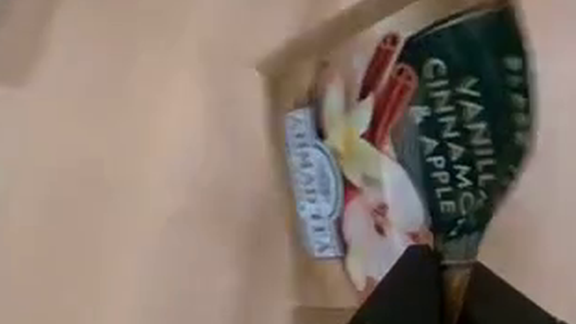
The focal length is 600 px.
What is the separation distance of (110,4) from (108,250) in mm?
80

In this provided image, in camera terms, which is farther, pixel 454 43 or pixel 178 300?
pixel 178 300

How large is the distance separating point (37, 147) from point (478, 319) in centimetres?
15.2

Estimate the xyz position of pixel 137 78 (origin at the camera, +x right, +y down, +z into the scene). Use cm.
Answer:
(-4.3, -2.4, 18.5)

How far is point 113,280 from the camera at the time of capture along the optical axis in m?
0.164

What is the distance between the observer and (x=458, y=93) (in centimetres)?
10.4

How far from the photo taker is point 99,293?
164 mm

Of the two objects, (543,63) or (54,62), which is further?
(54,62)

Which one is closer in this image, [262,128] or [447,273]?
[447,273]

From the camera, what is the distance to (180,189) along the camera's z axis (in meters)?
0.166

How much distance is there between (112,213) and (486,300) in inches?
4.67

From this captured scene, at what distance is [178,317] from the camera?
0.504 ft

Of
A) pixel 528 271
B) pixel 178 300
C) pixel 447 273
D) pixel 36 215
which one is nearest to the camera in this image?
pixel 447 273

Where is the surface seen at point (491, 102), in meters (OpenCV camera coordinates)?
(0.036, -0.010, 0.102)

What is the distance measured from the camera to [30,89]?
199 millimetres

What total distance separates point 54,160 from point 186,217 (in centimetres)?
4.8

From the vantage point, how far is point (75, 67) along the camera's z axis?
7.72 inches

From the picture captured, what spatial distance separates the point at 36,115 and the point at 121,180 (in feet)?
0.131

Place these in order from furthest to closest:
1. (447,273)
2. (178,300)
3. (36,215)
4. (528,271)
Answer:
(36,215)
(178,300)
(528,271)
(447,273)

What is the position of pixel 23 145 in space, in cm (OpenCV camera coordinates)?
(-7.6, -0.5, 19.1)

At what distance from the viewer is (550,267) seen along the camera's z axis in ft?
0.410

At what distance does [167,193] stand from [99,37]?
0.061 m

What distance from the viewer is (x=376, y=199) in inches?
4.55
